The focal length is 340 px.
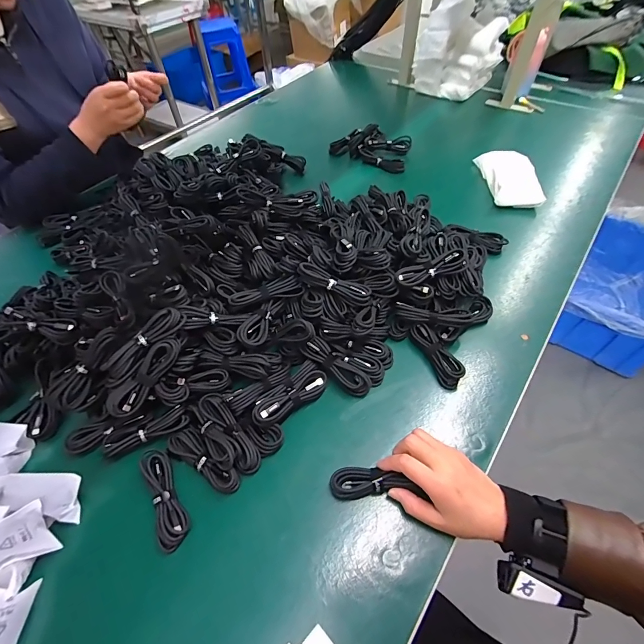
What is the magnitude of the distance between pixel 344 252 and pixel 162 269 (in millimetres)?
278

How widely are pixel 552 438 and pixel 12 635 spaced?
1.38 meters

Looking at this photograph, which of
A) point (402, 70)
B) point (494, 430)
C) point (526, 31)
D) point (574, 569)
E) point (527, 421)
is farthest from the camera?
point (527, 421)

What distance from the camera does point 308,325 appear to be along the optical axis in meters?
0.46

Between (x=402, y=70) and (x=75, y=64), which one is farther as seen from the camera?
(x=402, y=70)

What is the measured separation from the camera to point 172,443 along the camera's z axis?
0.44m

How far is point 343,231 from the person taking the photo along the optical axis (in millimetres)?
565

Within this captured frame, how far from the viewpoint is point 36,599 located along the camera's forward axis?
36.5 centimetres

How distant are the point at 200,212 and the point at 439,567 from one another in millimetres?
638

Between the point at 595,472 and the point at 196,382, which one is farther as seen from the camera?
the point at 595,472

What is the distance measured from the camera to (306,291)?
0.51 m

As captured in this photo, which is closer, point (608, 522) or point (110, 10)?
point (608, 522)

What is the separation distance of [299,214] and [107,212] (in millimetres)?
401

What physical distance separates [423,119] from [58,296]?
1069 mm

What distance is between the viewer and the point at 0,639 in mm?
320

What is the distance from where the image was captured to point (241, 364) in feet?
1.52

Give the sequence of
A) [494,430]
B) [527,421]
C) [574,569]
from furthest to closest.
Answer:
[527,421]
[494,430]
[574,569]

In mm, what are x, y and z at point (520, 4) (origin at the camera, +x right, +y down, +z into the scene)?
(790, -1269, 1402)

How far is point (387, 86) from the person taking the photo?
112.6 cm

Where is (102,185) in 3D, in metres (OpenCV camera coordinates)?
(-0.502, -0.311, 0.786)

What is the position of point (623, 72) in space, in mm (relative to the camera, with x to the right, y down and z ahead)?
(834, -691, 972)

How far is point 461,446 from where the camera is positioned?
431mm

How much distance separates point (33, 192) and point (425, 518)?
3.017ft
